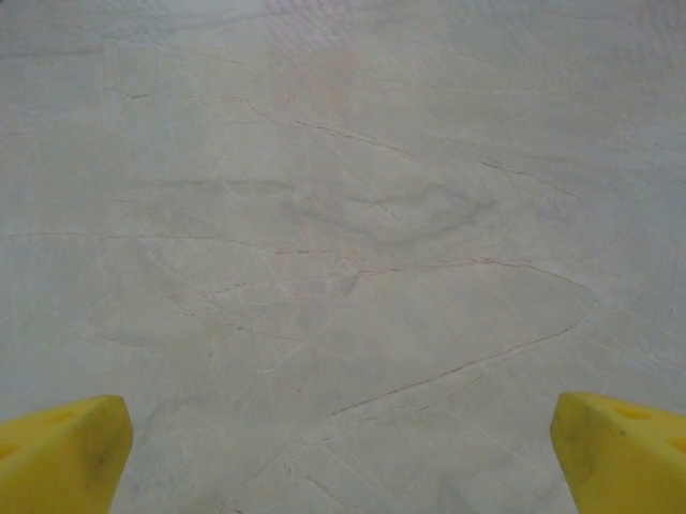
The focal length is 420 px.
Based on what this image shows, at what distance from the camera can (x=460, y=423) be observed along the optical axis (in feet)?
0.47

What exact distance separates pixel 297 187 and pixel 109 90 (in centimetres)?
14.2

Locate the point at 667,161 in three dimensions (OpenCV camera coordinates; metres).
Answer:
(0.177, -0.052, 0.223)

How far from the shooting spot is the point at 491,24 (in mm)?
309

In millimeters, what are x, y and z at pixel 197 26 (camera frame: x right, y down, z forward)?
(-100, -167, 299)

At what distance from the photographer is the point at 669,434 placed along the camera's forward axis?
0.07 metres

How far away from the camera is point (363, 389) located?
0.488 ft

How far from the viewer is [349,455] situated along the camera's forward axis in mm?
136

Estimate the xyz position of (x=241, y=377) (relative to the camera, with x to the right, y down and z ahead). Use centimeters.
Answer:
(-3.4, 4.3, 15.1)

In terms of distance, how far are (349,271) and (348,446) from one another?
69mm

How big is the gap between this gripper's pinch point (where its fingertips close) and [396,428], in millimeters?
57

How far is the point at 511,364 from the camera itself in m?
0.15

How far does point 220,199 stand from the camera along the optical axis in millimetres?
200

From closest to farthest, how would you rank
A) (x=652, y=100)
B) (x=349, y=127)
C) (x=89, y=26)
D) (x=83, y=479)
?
(x=83, y=479), (x=349, y=127), (x=652, y=100), (x=89, y=26)

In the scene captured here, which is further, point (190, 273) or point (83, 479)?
point (190, 273)

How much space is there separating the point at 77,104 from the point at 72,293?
5.30 inches

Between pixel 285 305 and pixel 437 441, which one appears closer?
pixel 437 441

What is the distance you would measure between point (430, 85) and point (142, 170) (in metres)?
0.18

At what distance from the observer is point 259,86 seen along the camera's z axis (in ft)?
0.84

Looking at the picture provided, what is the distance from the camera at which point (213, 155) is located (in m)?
0.22

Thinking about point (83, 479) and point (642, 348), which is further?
point (642, 348)

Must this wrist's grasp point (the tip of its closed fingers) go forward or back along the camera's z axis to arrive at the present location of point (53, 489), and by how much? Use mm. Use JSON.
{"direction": "back", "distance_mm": 22}

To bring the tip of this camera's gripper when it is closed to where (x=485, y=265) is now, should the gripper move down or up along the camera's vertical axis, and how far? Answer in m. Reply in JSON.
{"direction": "up", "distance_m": 0.032}

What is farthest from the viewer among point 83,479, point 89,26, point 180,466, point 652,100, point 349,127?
point 89,26

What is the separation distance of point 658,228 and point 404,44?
0.19m

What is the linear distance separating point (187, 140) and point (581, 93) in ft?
0.78

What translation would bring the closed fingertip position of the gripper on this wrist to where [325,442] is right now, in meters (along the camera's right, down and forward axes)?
(-0.005, 0.026, 0.045)
